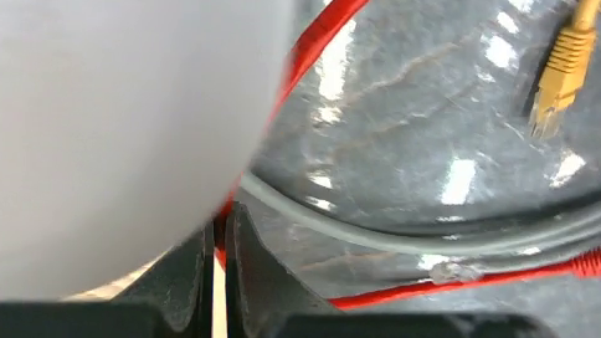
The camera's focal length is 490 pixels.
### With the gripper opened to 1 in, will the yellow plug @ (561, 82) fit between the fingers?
Yes

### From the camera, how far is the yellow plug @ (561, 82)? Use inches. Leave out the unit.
6.9

